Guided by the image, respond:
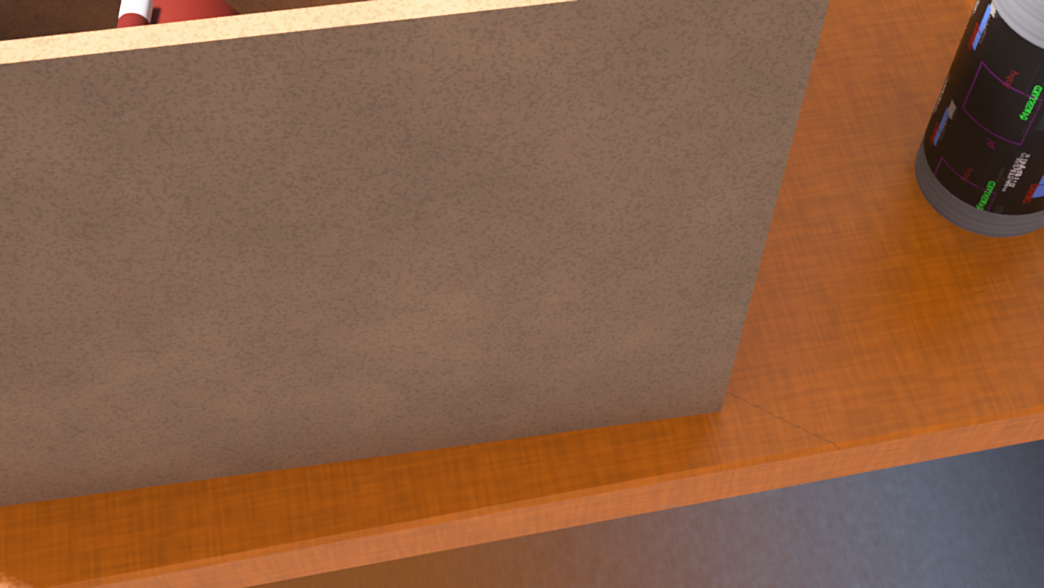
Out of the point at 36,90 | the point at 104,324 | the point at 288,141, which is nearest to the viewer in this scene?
the point at 36,90

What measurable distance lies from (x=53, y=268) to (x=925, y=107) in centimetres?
35.8

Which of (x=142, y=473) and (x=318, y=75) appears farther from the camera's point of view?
(x=142, y=473)

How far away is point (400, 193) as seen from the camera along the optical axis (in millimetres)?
359

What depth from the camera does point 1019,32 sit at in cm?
45.3

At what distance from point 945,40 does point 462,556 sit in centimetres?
68.7

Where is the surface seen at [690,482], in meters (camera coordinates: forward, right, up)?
(0.492, 0.059, -0.066)

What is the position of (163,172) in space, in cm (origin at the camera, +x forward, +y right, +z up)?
(33.8, -8.6, 2.9)

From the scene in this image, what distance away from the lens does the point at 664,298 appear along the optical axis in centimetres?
42.4

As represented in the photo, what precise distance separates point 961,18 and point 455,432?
289 mm

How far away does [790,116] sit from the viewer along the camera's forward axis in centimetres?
35.4

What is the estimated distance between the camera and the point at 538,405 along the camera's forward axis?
0.474 meters

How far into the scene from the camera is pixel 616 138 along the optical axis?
35.2cm

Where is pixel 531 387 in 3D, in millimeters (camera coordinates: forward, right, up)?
(462, 3, -31)

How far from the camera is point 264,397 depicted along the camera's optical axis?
0.442 meters

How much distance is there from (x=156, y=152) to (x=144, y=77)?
0.027m

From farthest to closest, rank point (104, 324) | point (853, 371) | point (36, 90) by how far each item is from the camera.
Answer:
point (853, 371)
point (104, 324)
point (36, 90)

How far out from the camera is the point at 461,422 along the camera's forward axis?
477 mm

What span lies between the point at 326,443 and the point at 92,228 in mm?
147

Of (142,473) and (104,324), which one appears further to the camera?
(142,473)

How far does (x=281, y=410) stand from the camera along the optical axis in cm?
45.1

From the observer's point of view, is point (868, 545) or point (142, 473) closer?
point (142, 473)

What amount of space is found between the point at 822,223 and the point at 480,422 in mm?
160
